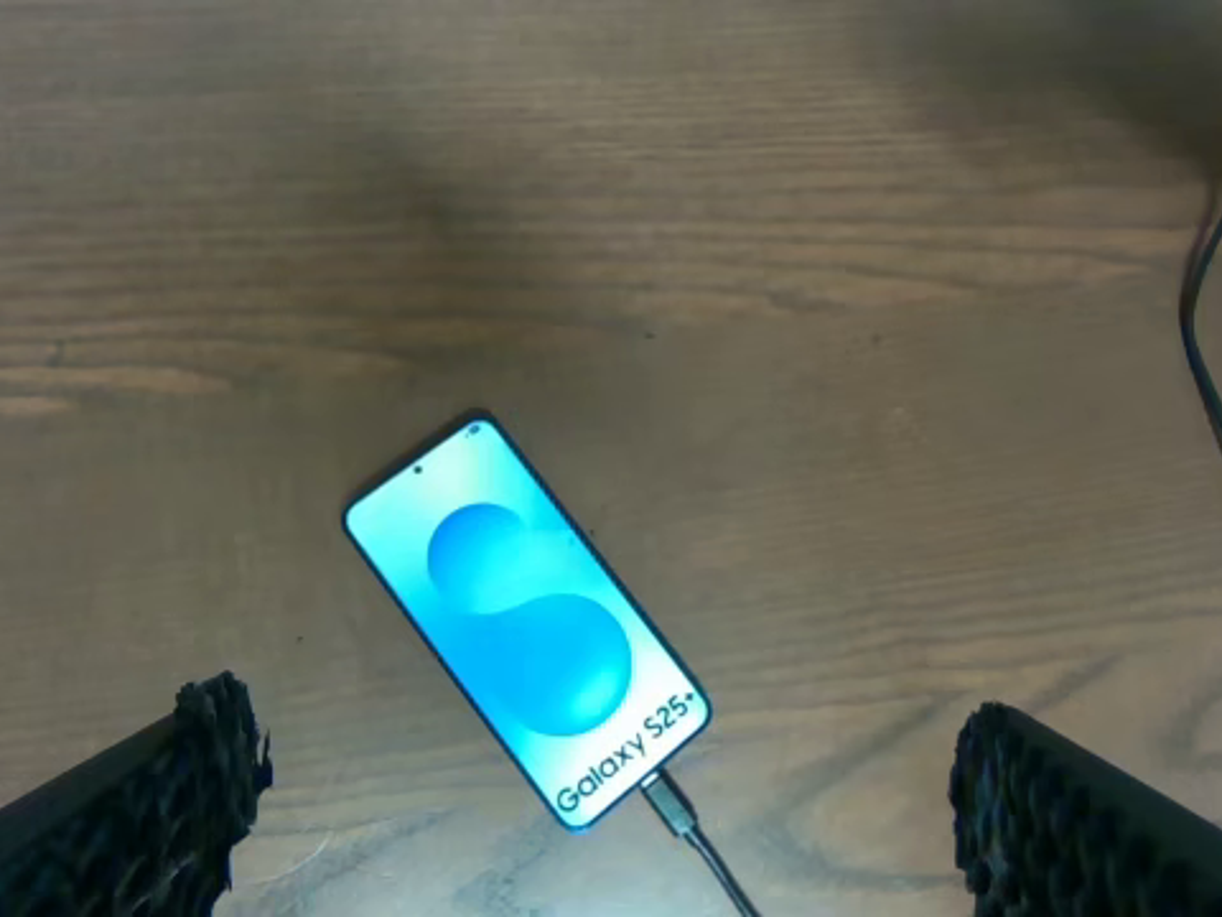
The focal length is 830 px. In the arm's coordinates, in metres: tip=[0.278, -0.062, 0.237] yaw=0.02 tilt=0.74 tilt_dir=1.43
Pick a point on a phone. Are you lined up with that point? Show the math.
Phone: pixel (581, 689)
Going straight down, the gripper lands at: (512, 704)
Gap right in the picture ≈ 0.026 m
Gap up in the picture ≈ 0.006 m
Picture right, in the arm's axes = (cos(yaw), sin(yaw)) = (cos(0.02), sin(0.02)) = (1.000, 0.020)
Picture up, in the arm's axes = (-sin(yaw), cos(yaw)) = (-0.020, 1.000)
Move = gap right × picture right + gap up × picture up = 0.026 × (1.000, 0.020) + 0.006 × (-0.020, 1.000) = (0.026, 0.007) m
Target = tip + move = (0.278, -0.062) + (0.026, 0.007) = (0.304, -0.055) m
Length of the move = √(0.026² + 0.007²) = 0.027 m
Lined up (within 0.02 m)? 0.027 ≥ 0.02, so no
